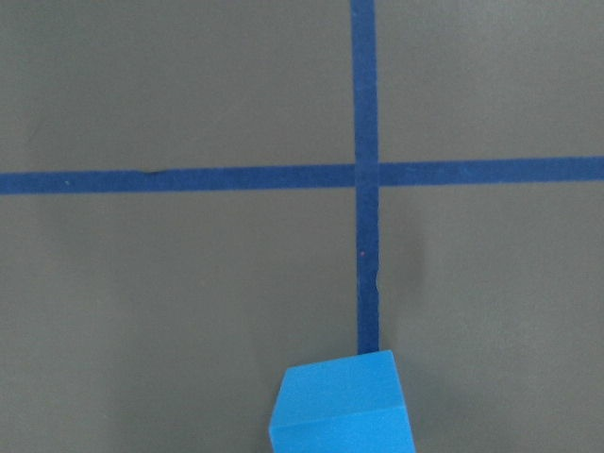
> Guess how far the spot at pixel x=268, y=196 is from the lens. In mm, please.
197
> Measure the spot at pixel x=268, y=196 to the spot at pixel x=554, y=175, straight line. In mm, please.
125
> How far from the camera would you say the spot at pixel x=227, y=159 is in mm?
198
